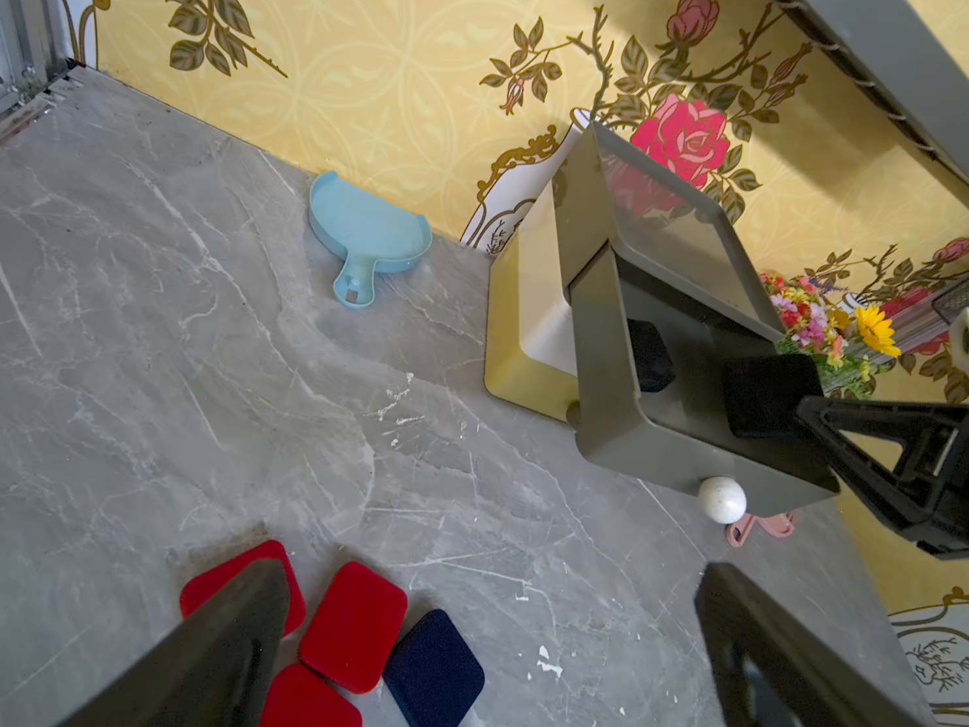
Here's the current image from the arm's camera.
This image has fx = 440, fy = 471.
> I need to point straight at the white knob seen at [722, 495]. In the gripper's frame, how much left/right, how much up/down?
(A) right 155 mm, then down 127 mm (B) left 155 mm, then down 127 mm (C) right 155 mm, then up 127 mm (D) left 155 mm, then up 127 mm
(A) right 155 mm, then down 127 mm
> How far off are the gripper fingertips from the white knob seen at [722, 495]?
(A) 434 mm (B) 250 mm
(B) 250 mm
